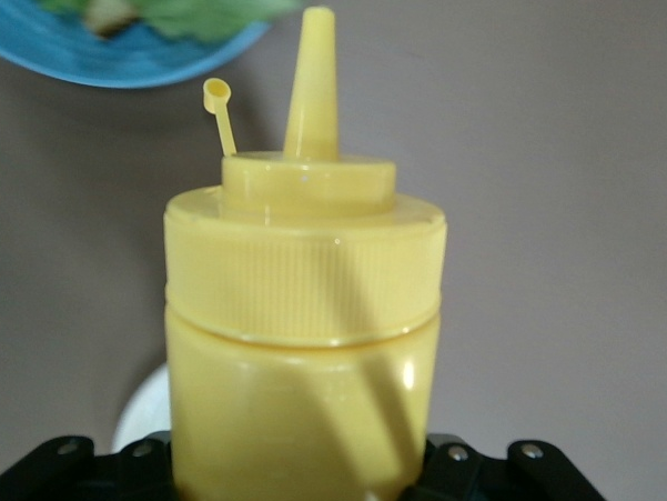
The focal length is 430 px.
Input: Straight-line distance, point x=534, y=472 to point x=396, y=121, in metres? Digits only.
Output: 0.215
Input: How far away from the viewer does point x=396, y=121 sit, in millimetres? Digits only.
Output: 265
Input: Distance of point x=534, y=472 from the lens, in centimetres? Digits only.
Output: 9.3
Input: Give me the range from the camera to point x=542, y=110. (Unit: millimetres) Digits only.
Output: 277
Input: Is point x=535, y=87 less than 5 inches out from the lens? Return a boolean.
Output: False
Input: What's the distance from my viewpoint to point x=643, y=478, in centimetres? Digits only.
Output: 38.8
